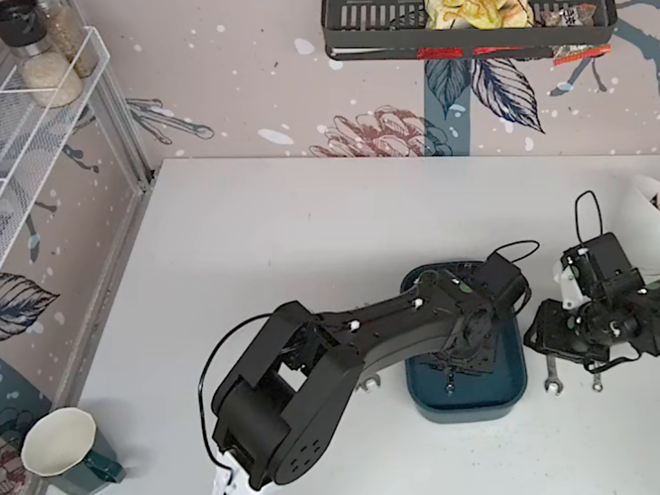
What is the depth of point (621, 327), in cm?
69.0
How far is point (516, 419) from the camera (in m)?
0.915
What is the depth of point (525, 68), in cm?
114.8
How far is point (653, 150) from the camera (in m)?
1.261
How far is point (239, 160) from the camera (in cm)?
126.3
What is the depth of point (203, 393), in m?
0.477
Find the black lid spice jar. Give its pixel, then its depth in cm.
(48, 81), 84.6 cm
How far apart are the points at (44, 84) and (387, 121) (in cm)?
56.1
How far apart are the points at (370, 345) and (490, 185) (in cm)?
69.6
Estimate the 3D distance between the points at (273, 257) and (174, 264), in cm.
16.7
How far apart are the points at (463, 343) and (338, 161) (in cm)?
63.6
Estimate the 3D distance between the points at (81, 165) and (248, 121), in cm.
28.9
